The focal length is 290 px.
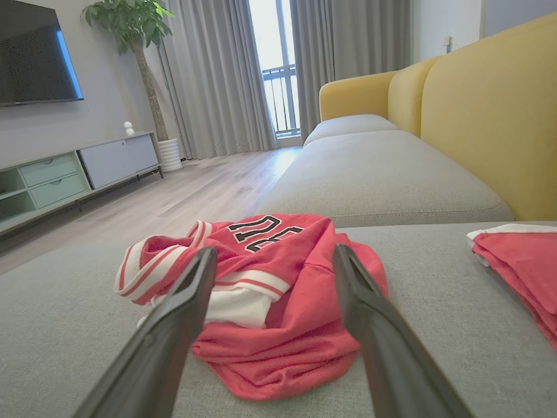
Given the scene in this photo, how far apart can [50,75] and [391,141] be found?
2.660 m

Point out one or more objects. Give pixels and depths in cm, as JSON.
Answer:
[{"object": "jersey", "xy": [259, 289], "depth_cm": 22.4}]

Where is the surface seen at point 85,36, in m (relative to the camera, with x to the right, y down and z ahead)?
(-1.816, -1.618, 2.691)

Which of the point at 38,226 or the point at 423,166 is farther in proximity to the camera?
the point at 38,226

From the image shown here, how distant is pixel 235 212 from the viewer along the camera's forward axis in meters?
1.710

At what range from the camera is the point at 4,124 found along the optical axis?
1.961 m

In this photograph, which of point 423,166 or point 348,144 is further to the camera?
point 348,144

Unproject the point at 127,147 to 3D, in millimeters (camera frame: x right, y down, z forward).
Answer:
(-1381, -561, 2622)

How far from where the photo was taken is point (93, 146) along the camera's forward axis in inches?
88.77

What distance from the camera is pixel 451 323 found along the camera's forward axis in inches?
9.00

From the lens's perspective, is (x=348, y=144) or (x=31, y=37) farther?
(x=31, y=37)

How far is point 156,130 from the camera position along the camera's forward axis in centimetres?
344.2

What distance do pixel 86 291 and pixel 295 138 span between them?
3.592m

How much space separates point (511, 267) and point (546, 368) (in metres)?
0.088

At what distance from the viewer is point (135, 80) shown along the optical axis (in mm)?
3289

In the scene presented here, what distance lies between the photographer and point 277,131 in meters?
3.892

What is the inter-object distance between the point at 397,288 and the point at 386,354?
0.237 meters

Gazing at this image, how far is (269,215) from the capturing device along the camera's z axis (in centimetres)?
33.6
